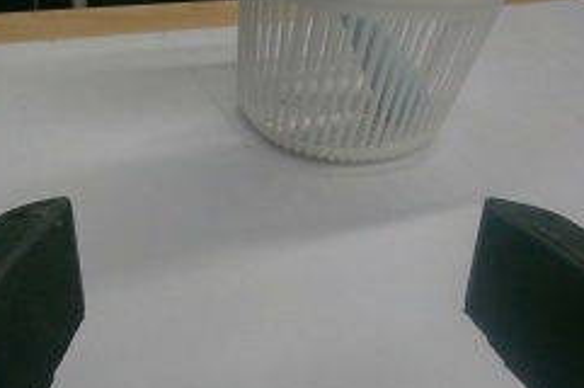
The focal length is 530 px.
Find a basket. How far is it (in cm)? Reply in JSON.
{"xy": [371, 59], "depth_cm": 24.5}
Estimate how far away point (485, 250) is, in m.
0.10
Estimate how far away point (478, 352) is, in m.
0.21
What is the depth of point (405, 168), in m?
0.30
